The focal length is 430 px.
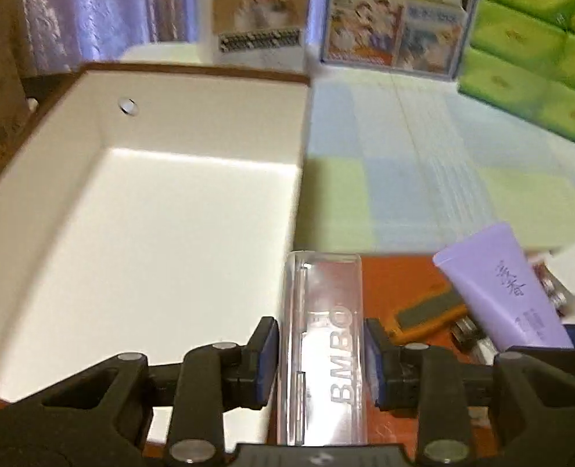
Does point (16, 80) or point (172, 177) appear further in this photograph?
point (16, 80)

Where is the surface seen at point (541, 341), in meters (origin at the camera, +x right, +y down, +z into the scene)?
(0.111, 0.049, 0.164)

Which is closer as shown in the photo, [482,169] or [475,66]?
[482,169]

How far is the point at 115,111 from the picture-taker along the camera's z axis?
448mm

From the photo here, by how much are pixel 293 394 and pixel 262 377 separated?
0.029 meters

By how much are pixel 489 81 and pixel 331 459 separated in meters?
0.656

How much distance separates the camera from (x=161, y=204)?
0.436m

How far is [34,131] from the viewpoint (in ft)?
1.105

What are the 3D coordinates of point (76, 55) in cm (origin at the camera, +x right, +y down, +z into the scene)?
(-86.9, -70.9, 150.2)

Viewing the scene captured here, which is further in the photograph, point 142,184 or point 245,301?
point 142,184

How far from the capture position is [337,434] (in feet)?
0.400

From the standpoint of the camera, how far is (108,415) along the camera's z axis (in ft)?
0.227

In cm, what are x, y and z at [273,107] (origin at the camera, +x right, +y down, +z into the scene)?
(-1.5, -12.8, 42.5)

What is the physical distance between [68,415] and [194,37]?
160.4cm

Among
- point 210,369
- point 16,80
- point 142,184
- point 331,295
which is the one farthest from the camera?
point 16,80

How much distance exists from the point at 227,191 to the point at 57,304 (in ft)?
0.685

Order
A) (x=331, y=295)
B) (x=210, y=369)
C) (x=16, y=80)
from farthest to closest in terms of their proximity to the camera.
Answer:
1. (x=16, y=80)
2. (x=331, y=295)
3. (x=210, y=369)

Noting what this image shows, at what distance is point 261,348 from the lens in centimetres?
11.5

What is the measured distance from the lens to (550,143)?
0.554 metres

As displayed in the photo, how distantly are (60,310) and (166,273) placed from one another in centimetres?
10.5

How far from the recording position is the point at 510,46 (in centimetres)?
52.4

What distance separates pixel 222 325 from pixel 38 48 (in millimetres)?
1674

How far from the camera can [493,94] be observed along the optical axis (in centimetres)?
59.0
